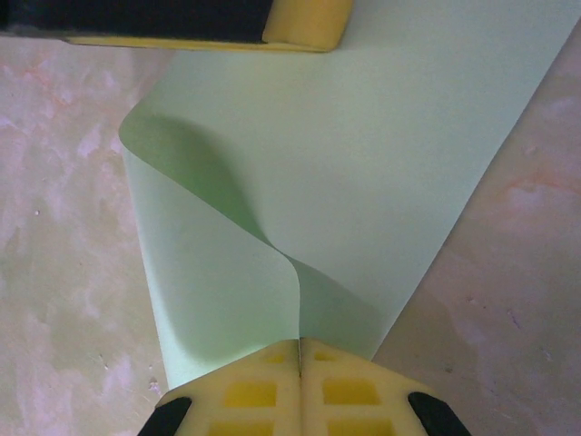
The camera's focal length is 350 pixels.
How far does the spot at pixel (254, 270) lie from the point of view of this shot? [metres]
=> Estimated at 0.102 m.
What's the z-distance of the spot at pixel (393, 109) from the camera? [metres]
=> 0.088 m or so.
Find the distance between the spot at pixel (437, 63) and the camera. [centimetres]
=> Looks like 8.5 cm.
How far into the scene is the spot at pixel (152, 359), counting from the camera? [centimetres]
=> 11.7 cm, roughly.
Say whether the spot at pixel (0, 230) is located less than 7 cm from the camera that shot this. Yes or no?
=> no
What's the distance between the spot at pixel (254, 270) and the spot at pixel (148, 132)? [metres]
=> 0.062 m or so.
